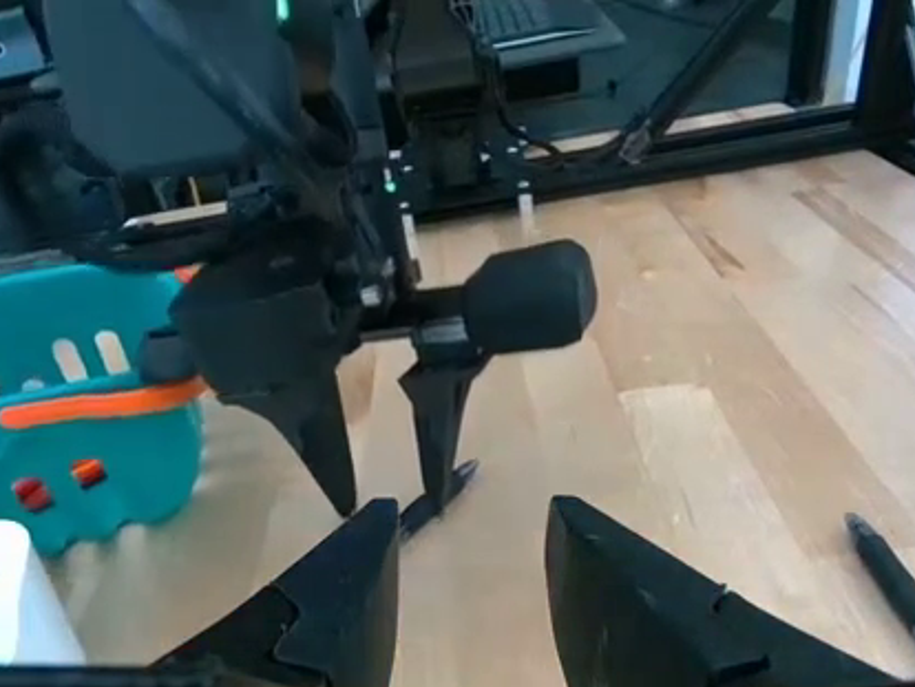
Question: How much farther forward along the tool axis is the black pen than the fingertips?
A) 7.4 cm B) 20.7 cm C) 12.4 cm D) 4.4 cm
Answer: C

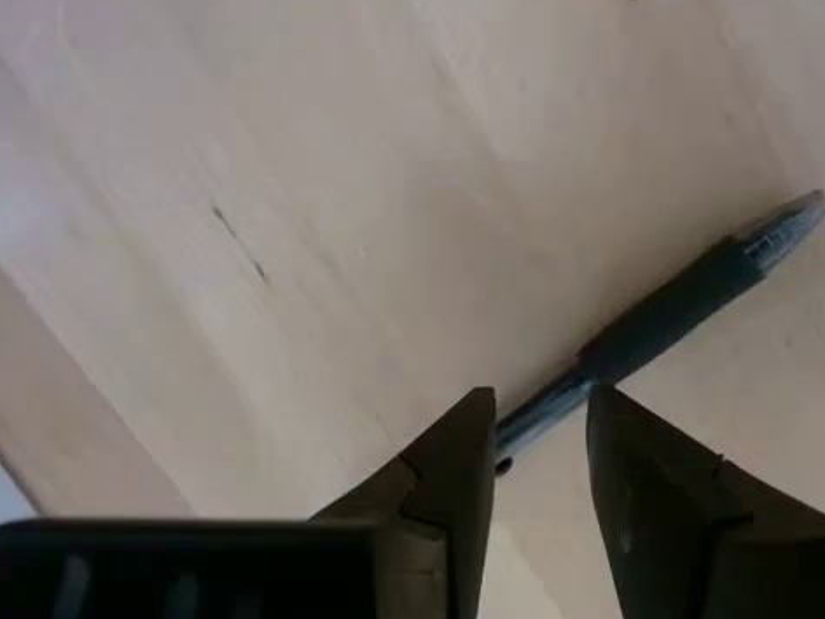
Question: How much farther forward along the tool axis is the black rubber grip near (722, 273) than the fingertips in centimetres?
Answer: 1.0 cm.

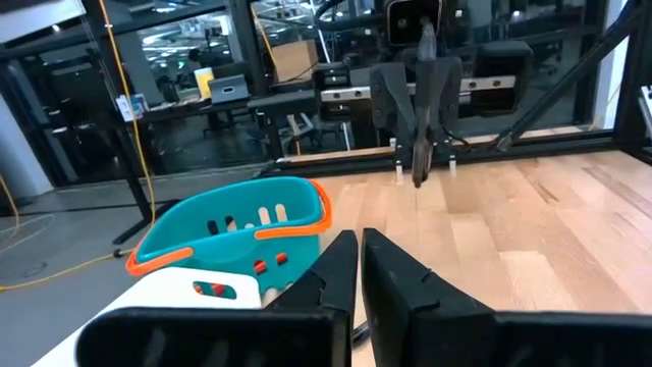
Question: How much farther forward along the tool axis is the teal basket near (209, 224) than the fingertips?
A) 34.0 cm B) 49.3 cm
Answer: A

